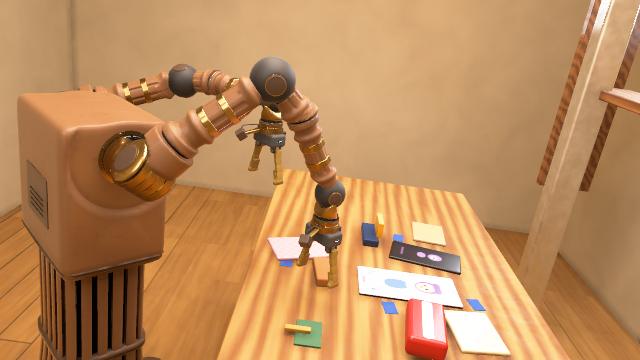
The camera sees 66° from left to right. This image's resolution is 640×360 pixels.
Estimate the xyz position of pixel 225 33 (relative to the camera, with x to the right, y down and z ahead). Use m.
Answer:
(-0.626, -0.971, 3.292)

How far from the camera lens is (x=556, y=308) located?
2736 mm

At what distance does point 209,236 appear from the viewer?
2.97 metres

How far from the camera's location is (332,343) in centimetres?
109.8

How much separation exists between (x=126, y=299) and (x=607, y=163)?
288.1cm

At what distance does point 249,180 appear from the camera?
11.924ft

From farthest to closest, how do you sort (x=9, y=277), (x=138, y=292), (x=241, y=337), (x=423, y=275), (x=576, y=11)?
(x=576, y=11)
(x=9, y=277)
(x=423, y=275)
(x=138, y=292)
(x=241, y=337)

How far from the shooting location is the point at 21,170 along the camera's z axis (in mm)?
1210

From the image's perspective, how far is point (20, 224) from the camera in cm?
279.4

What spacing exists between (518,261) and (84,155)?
289.1 centimetres

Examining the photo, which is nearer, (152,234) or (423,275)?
(152,234)

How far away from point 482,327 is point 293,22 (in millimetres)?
2533

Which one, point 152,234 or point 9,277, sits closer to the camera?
point 152,234

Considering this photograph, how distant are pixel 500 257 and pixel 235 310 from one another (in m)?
0.92

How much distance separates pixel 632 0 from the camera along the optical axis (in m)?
1.90

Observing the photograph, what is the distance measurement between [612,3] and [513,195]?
1888 millimetres

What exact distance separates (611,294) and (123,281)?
2685 mm

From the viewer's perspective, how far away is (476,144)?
348.5 centimetres

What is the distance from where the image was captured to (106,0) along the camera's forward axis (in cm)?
324.9

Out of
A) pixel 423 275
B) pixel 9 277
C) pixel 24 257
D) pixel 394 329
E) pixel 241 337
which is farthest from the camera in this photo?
pixel 24 257

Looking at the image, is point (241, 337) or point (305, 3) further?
point (305, 3)

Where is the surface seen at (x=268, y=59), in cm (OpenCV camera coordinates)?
(-10.2, -23.8, 98.0)

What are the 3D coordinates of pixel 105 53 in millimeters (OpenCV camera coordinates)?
(-1452, -857, 3364)
